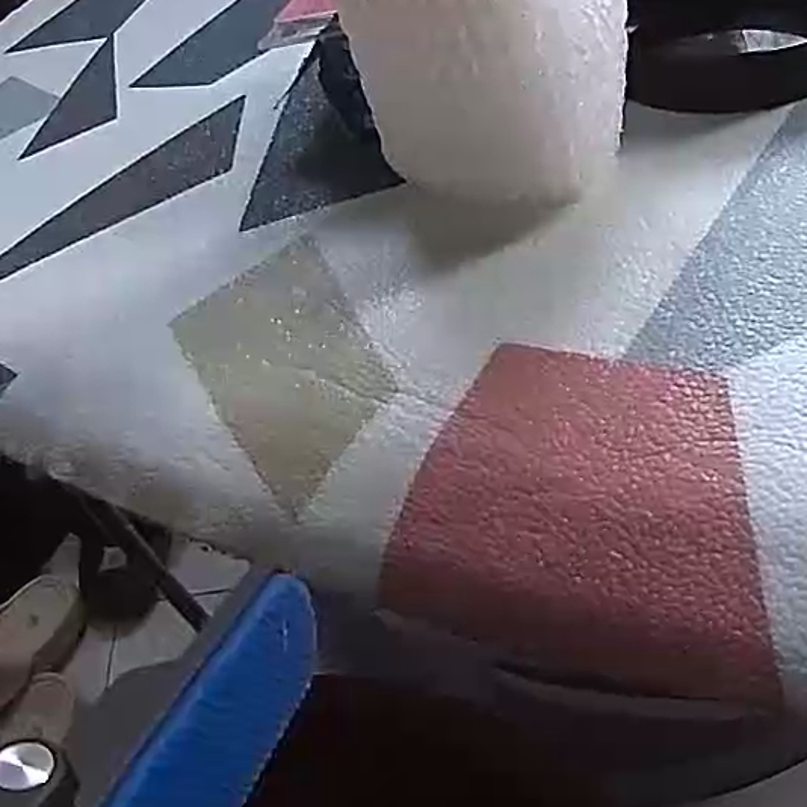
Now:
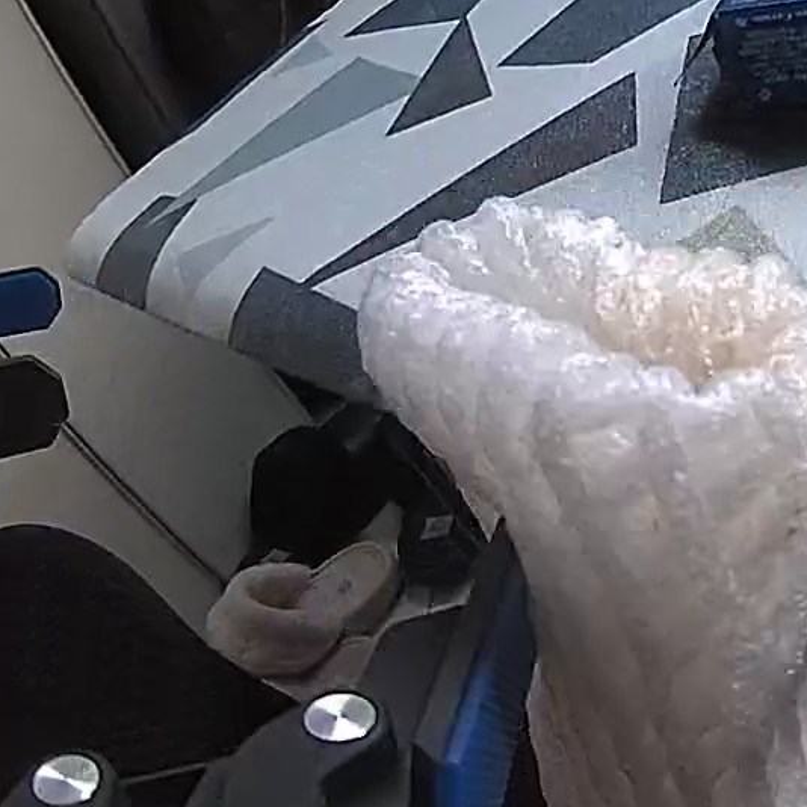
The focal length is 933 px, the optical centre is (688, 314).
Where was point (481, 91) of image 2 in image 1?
[109, 113]
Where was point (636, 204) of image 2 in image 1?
[217, 232]
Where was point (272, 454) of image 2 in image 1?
out of view
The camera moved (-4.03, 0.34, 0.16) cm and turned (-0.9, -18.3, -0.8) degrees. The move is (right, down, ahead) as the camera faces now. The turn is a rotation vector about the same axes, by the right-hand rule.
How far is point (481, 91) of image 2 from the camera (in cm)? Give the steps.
Same point in image 1: (109, 113)
Lens distortion: too large to triangulate
Estimated depth ≈ 41.7 cm
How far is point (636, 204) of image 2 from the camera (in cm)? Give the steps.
Same point in image 1: (217, 232)
Lens distortion: too large to triangulate
Estimated depth ≈ 29.9 cm
